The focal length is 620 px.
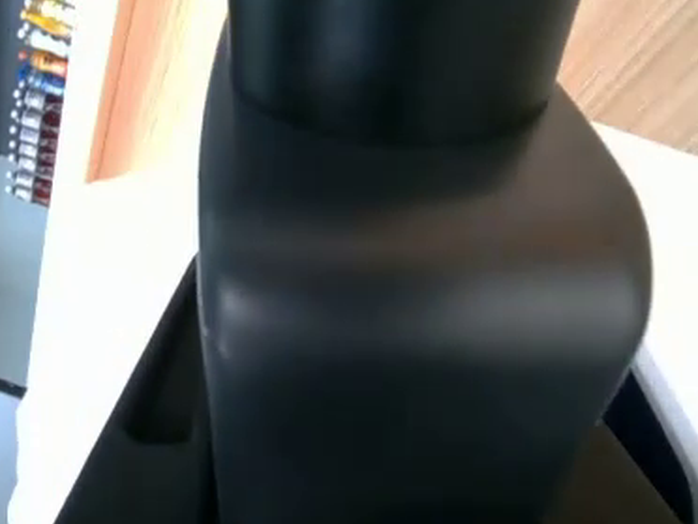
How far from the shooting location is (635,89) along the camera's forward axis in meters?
0.20

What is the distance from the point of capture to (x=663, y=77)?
193mm

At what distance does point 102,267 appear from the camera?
1.037 feet

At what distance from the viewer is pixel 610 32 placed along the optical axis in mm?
219

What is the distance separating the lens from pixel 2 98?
2.39 meters

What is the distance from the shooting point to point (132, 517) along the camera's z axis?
0.216 ft

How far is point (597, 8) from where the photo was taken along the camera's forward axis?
0.23m

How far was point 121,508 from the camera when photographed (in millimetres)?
67

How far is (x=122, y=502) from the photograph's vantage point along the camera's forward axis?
0.07 metres
